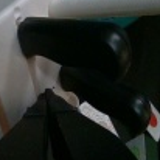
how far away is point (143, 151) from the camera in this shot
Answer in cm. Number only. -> 34.0
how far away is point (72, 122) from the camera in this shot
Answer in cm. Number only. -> 10.7
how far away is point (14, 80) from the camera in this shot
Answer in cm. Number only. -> 13.2
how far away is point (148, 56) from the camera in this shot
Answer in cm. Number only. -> 47.7
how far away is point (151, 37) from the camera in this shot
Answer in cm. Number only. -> 50.3
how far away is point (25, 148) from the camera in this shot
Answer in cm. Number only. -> 8.7
